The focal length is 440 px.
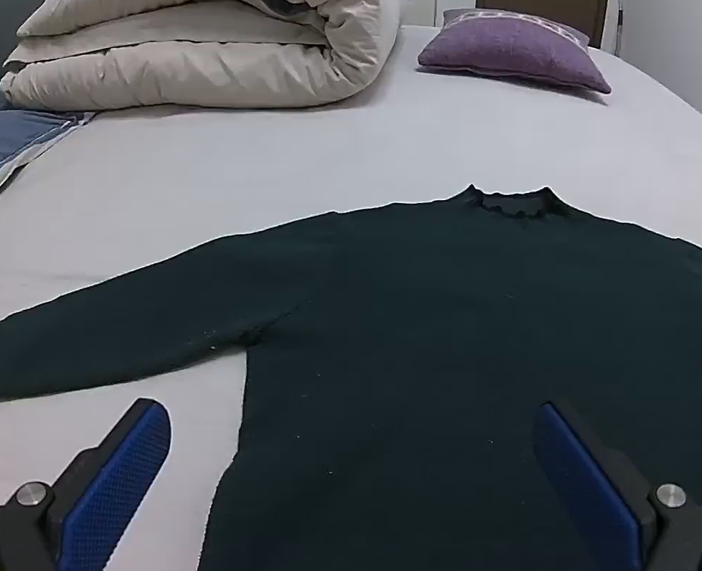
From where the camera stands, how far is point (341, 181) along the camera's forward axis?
0.511m

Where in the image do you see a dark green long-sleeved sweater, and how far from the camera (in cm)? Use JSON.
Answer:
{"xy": [457, 319], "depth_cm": 33.4}

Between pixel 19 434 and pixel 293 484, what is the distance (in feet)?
0.728

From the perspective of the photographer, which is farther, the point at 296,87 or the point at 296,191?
the point at 296,87

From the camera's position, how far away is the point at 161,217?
1.522 feet

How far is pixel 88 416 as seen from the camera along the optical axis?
27.4 centimetres

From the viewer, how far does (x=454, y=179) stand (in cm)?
51.5

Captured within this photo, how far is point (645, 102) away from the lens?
79.8 centimetres

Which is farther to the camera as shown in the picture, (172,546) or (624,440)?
(624,440)

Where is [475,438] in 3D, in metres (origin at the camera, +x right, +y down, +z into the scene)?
(0.079, 0.098, 0.261)

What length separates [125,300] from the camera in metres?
0.354

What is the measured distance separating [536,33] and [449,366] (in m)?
0.860

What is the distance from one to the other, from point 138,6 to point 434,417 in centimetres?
88.0

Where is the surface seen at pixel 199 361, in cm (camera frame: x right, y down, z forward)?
(-11.5, 5.8, 31.8)

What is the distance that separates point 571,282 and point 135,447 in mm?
369

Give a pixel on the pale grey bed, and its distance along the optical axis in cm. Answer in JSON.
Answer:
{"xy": [221, 154], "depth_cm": 57.6}

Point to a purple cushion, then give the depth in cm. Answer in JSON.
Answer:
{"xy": [514, 51], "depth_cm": 79.2}

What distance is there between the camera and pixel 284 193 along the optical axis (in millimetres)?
495

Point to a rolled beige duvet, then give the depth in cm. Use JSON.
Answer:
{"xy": [221, 26], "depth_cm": 68.1}

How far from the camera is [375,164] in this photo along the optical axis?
0.541 metres

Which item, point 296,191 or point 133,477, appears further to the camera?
point 296,191
